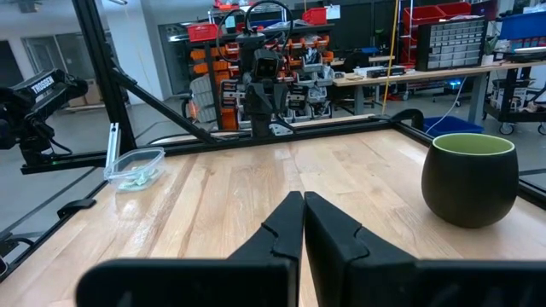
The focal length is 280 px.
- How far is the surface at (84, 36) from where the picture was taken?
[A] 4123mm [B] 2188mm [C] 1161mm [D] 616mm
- D
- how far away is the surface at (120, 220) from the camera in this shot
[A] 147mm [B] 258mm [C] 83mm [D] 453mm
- D
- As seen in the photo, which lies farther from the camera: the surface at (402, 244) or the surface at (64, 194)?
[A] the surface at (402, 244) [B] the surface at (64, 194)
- B
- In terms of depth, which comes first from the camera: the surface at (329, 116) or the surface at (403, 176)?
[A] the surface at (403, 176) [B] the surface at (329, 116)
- A
